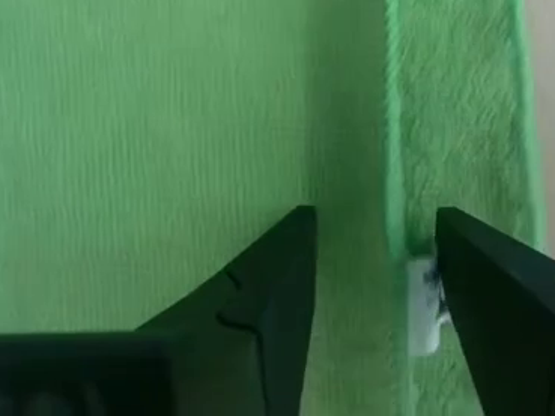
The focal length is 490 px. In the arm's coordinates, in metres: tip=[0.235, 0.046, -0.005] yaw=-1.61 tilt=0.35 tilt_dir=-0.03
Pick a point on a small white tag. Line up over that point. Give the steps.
Small white tag: pixel (423, 304)
Going straight down, the gripper lands at: (389, 227)
Gap right in the picture ~ 0.008 m
Gap up in the picture ~ -0.018 m
Picture right, in the arm's axes = (cos(yaw), sin(yaw)) = (cos(-1.61), sin(-1.61)) = (-0.039, -0.999)
Picture up, in the arm's axes = (-sin(yaw), cos(yaw)) = (0.999, -0.039)
Move = gap right * picture right + gap up * picture up = 0.008 * (-0.039, -0.999) + (-0.018) * (0.999, -0.039) = (-0.018, -0.007) m
New position = tip + move = (0.235, 0.046) + (-0.018, -0.007) = (0.217, 0.039) m
Distance to move = sqrt((-0.018)**2 + (-0.007)**2) = 0.019 m
Lined up to begin with (within 0.02 m)? 0.019 < 0.02, so yes
